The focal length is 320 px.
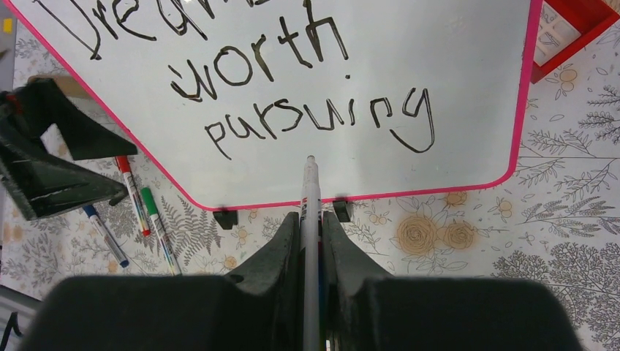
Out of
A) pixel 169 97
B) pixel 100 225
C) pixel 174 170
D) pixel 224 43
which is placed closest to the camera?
pixel 224 43

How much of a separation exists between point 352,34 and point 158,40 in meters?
0.146

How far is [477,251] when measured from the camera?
31.3cm

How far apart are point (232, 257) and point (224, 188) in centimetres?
10.9

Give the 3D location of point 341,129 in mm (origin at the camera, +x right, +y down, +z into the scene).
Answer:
(24, -42, 269)

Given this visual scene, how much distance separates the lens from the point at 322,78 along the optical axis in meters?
0.238

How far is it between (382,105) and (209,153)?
0.177 m

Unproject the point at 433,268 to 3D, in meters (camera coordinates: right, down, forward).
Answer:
(0.126, 0.093, 0.327)

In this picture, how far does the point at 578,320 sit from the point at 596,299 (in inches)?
0.98

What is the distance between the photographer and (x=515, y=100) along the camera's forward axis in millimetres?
222

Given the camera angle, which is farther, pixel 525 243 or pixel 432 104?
pixel 525 243

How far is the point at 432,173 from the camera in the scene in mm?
287

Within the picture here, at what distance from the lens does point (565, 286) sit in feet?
0.944

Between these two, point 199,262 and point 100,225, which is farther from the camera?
point 100,225

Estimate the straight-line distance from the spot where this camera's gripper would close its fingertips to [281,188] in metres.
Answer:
0.193

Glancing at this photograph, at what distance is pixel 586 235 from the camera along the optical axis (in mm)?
281

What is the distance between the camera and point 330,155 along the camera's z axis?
0.962ft

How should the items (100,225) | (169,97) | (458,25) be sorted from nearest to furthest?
1. (458,25)
2. (169,97)
3. (100,225)

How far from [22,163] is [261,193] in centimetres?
22.1

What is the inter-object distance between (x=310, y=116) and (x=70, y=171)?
0.243 m

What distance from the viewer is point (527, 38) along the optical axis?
0.629 ft

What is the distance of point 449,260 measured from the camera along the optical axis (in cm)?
32.2

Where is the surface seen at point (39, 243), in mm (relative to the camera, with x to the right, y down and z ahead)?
(-484, 113, 554)

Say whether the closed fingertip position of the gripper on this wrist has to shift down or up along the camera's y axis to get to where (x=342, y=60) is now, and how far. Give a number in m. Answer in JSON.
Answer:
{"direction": "up", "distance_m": 0.103}

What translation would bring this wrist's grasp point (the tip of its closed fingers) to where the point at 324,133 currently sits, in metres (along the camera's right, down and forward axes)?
(0.011, -0.058, 0.126)

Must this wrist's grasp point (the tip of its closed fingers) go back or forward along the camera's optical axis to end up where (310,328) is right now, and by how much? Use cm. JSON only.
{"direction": "back", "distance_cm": 6.4}

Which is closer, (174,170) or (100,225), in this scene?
(174,170)
